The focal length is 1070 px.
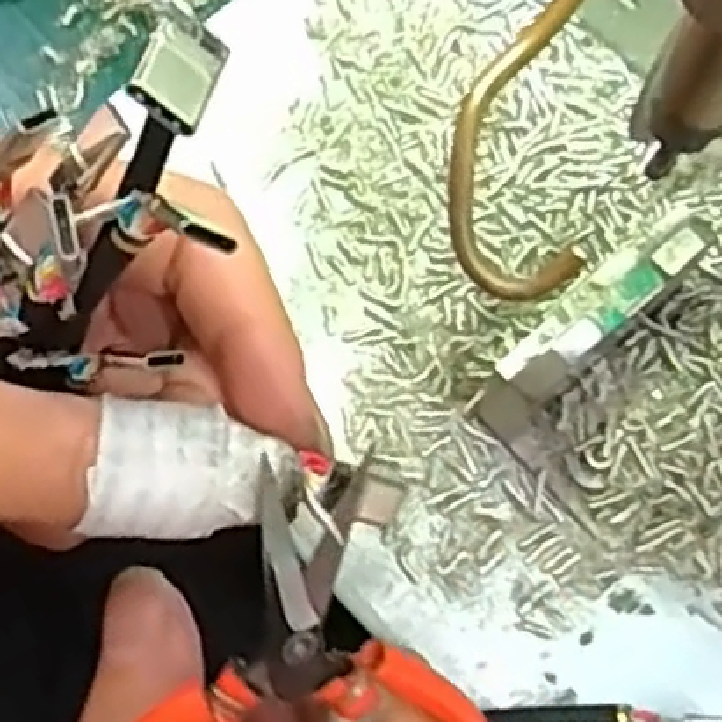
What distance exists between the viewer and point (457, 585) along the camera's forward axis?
0.22m

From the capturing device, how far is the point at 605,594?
221 millimetres

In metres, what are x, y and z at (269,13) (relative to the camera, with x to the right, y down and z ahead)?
(-0.022, -0.084, 0.260)

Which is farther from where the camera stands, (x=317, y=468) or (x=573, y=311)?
(x=573, y=311)

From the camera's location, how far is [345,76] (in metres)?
0.26

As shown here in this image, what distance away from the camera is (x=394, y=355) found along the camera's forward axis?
0.23 meters

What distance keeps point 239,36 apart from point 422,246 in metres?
0.07

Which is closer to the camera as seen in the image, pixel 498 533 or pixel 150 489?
pixel 150 489

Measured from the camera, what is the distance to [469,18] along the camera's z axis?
0.26m

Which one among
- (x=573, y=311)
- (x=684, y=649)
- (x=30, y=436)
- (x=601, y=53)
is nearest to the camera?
(x=30, y=436)

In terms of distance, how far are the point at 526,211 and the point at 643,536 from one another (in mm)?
76

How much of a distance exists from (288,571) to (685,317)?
0.364 feet

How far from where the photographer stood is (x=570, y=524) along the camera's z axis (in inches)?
8.85

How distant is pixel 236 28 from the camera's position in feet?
0.85

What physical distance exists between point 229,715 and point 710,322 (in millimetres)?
128

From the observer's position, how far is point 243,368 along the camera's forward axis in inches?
6.40

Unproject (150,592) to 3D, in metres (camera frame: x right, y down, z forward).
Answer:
(-0.035, 0.038, 0.177)

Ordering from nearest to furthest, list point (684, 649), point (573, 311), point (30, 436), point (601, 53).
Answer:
1. point (30, 436)
2. point (573, 311)
3. point (684, 649)
4. point (601, 53)

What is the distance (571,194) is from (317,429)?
0.11 m

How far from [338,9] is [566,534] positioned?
136mm

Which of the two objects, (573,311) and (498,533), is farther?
(498,533)

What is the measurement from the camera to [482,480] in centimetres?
22.8

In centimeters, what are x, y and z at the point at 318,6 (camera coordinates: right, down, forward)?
(-1.0, -8.6, 26.0)
